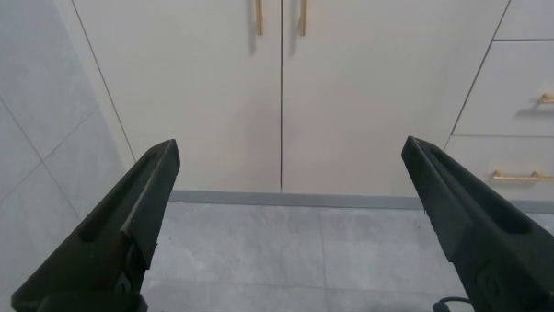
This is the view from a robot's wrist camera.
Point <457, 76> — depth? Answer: 0.656 m
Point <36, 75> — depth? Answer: 0.525 m
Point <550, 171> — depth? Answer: 0.824 m
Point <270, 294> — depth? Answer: 0.804 m
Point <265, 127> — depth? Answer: 0.757 m
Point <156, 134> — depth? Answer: 0.774 m
